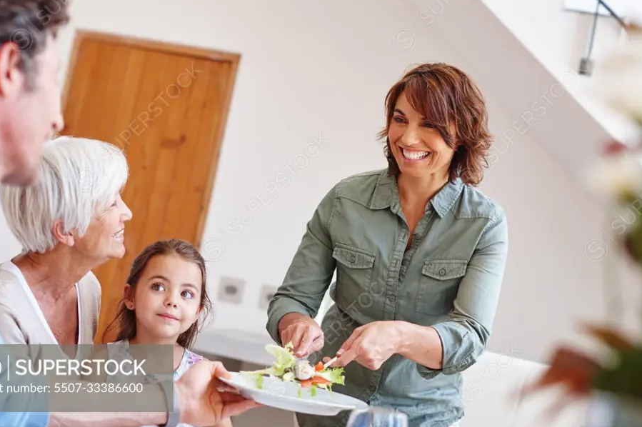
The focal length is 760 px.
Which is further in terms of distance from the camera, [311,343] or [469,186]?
[469,186]

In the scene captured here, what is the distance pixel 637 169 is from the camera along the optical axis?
1.87ft

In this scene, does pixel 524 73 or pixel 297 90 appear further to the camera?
pixel 297 90

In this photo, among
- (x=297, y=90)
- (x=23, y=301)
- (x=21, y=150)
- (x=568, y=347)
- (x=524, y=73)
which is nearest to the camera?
(x=568, y=347)

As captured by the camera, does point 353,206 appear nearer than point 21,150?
No

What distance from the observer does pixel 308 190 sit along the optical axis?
430cm

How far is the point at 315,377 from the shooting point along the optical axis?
1662 millimetres

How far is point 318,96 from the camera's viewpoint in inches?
172

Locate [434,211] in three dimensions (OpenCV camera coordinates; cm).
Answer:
(32, -1, 210)

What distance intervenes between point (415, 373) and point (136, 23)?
3.31m

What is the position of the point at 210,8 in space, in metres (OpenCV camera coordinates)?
(-0.66, -1.22, 4.52)

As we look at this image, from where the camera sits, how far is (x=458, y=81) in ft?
6.73

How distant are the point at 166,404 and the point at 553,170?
3036 millimetres

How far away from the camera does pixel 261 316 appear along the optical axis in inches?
167

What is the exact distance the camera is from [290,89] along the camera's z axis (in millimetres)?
4386

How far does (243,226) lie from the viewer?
4334 millimetres

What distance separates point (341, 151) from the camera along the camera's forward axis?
170 inches

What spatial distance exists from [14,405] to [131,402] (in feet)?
0.76

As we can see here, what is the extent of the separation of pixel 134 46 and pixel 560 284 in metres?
2.82

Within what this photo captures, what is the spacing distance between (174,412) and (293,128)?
300cm

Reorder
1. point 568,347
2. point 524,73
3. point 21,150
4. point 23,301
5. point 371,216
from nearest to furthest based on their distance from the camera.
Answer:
point 568,347 < point 21,150 < point 23,301 < point 371,216 < point 524,73

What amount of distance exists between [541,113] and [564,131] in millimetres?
142

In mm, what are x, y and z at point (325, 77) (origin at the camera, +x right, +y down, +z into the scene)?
(29, -785, 4364)
